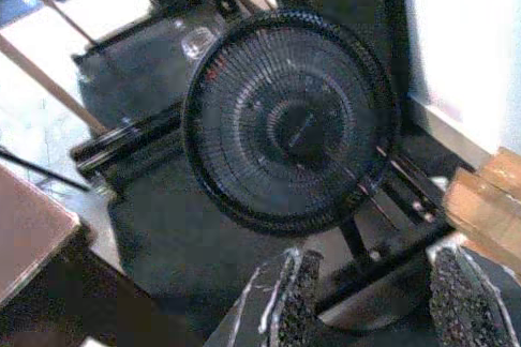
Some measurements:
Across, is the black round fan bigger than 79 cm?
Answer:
No
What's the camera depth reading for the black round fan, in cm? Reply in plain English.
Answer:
Looking through the camera, the black round fan is about 64.8 cm away.
